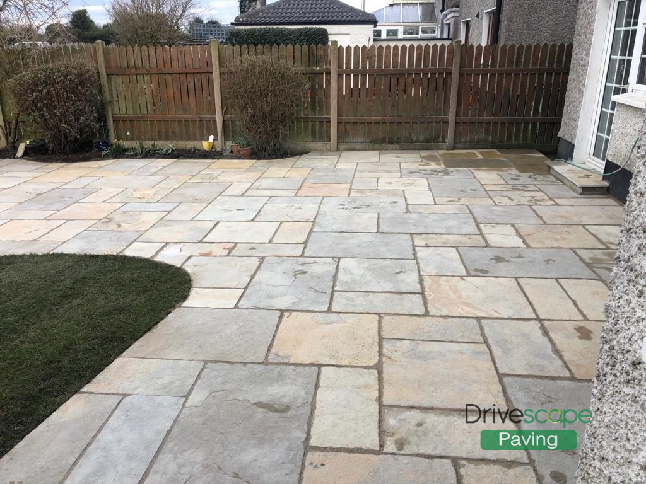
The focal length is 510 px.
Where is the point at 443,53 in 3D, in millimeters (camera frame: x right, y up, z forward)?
(1856, 2892, 7781)

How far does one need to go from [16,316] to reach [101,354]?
0.82 metres

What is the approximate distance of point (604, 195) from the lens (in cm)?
558

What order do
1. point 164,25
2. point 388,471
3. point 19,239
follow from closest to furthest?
point 388,471 → point 19,239 → point 164,25

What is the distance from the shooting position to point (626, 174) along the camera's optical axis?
5.20 meters

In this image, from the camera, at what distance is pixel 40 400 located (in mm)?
2348

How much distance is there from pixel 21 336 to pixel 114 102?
6.62m

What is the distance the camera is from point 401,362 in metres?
2.62

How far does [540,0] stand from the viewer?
29.5ft

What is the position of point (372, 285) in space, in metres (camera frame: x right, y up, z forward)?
(0.35, -0.30, 3.54)

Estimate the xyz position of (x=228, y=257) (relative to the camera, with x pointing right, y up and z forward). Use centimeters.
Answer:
(-76, -12, 408)

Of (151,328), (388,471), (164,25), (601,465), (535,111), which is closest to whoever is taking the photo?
(601,465)

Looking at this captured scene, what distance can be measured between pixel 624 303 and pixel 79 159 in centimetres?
830

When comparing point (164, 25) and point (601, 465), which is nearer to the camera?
point (601, 465)

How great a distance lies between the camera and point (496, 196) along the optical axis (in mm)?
5645

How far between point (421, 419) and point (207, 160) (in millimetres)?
6428

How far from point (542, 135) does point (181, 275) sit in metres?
6.55

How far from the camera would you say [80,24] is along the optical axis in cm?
2367

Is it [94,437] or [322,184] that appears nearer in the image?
[94,437]

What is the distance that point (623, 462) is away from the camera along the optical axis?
113 cm

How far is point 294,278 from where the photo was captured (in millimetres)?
3664

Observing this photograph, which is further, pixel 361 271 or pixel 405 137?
pixel 405 137

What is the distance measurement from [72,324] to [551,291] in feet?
9.94
